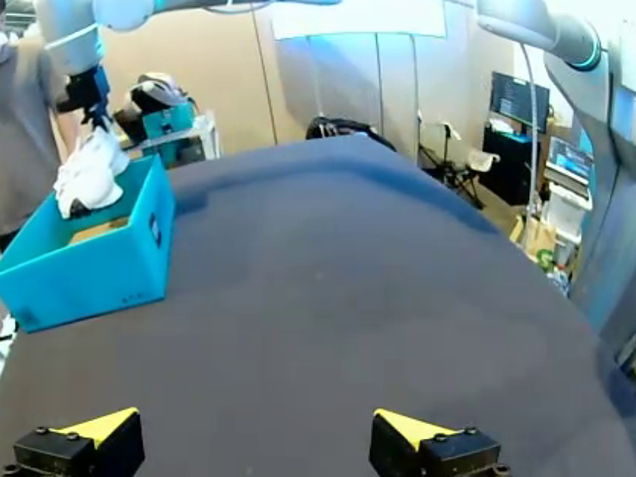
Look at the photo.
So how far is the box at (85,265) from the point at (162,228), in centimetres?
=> Approx. 18.3 centimetres.
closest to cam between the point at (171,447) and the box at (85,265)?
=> The point at (171,447).
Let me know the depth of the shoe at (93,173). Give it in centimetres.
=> Approx. 42.5 centimetres.
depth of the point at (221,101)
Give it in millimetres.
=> Approx. 2158 millimetres.
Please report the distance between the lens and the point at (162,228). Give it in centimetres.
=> Approx. 54.6 centimetres.
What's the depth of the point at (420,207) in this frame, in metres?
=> Approx. 0.665 metres.
